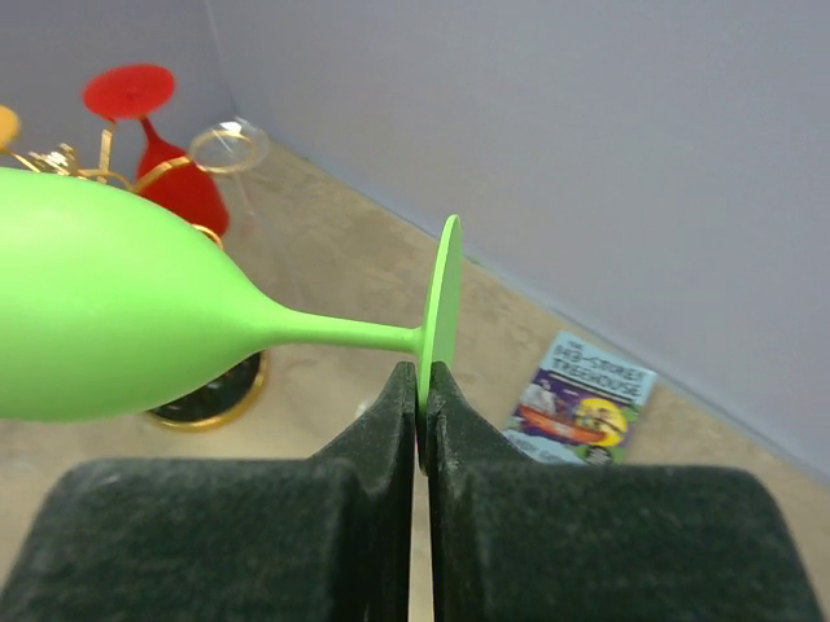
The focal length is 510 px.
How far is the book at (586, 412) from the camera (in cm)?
58.6
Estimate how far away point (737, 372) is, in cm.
60.1
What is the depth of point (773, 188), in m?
0.447
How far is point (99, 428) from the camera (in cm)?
57.8
